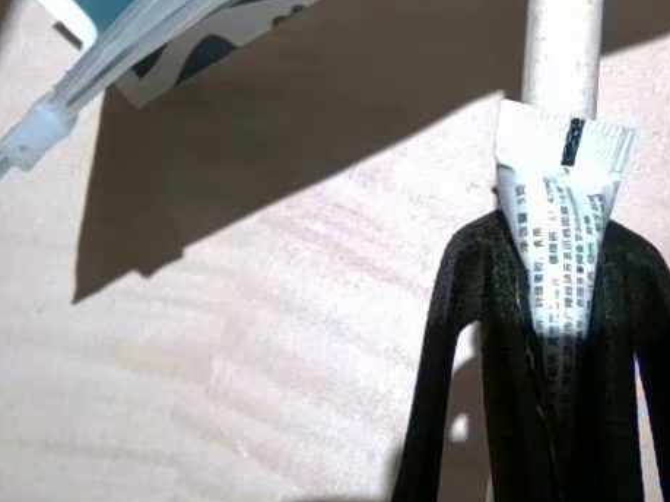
> I'd like to know the distance between point [375, 206] and point [73, 296]. Measure in cm.
7.6 centimeters
> How far does point [375, 206] lie from the point of view of this shot in cm?
23.8 centimeters
> From this vantage point, how far off is point [367, 454] in cm?
22.4 centimeters
> What's the depth to point [145, 353] in cm?
23.4 centimeters
> i need the depth for point [124, 393]
Measure in cm.
23.3 centimeters
